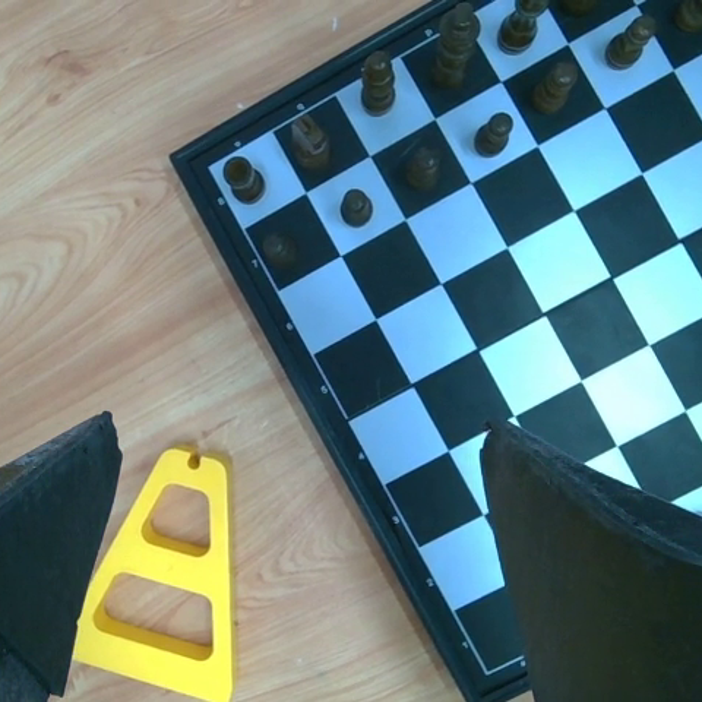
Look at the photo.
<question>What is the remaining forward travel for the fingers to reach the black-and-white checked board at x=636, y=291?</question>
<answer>131 millimeters.</answer>
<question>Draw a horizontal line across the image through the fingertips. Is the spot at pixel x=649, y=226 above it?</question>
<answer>Yes.</answer>
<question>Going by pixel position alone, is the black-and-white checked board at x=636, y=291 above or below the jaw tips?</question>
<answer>Above.</answer>
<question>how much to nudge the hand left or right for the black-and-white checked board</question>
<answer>157 millimeters to the right.</answer>
